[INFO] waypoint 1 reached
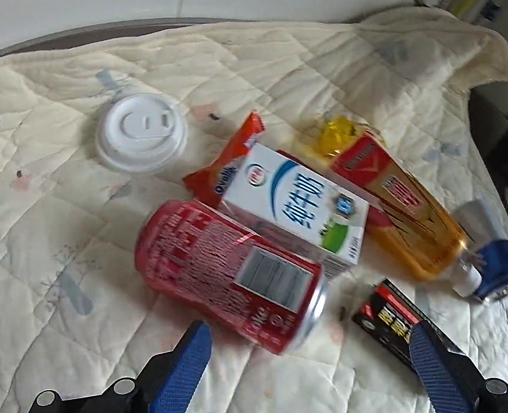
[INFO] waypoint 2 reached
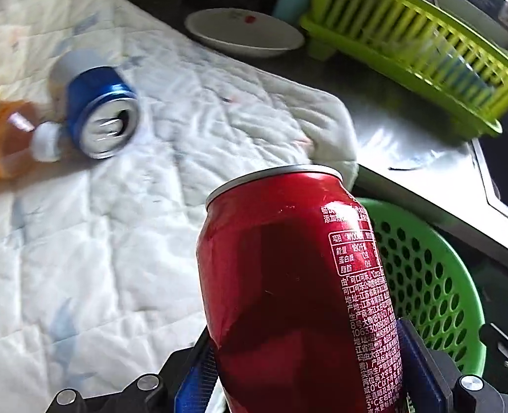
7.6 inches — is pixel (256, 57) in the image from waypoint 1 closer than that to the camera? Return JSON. {"result": false}
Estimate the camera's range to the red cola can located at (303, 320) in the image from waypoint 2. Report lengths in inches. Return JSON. {"result_in": 3.0}
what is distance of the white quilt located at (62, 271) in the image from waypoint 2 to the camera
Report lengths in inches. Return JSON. {"result_in": 7.0}
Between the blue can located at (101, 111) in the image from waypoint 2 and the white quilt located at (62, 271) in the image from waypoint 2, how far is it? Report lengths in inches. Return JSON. {"result_in": 4.6}
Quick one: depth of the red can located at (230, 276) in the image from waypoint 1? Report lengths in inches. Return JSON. {"result_in": 6.2}
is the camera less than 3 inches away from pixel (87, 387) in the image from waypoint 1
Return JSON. {"result": false}
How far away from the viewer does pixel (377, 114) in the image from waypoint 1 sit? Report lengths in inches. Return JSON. {"result_in": 13.8}
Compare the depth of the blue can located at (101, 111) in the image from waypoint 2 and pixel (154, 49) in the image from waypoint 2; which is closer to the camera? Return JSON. {"result": "blue can located at (101, 111) in the image from waypoint 2"}
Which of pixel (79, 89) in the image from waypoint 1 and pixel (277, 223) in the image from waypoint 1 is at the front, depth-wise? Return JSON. {"result": "pixel (277, 223) in the image from waypoint 1"}
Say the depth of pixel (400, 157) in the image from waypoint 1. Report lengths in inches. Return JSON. {"result_in": 15.7}
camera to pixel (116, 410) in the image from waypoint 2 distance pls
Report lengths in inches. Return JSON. {"result_in": 2.5}
